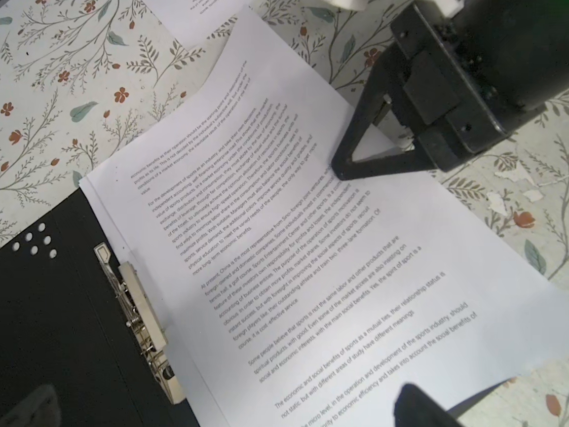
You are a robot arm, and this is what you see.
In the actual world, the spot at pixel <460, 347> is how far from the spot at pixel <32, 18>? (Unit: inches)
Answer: 21.0 in.
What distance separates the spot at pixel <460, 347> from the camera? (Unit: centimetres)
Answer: 25.0 cm.
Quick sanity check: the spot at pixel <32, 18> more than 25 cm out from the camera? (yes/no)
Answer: Yes.
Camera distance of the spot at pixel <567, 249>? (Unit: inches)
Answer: 10.4 in.
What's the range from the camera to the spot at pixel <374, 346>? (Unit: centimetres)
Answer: 25.0 cm.
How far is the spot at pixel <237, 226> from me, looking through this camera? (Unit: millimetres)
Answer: 278 mm.
